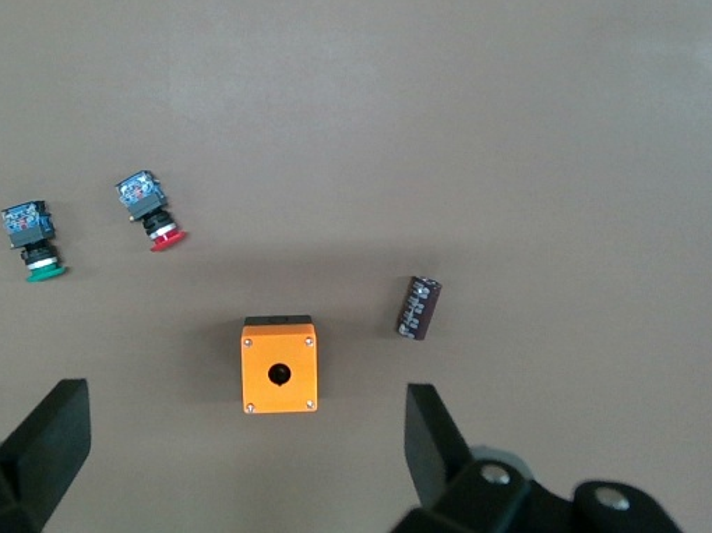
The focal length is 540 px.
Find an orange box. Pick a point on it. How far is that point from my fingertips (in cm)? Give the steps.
Where the fingertips would meet: at (252, 396), depth ≈ 16.4 cm
Orange box: at (279, 345), depth ≈ 51.5 cm
Ahead = object depth - fingertip depth = 51.5 - 16.4 = 35.1 cm
Right of the fingertips ≈ 0.3 cm
Down from the fingertips ≈ 7.9 cm
Straight-line distance = √(ahead² + right² + down²) = √(35.1² + 0.3² + 7.9²) = 36.0 cm
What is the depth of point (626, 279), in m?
0.58
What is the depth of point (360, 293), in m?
0.58
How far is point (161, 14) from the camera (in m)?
0.54
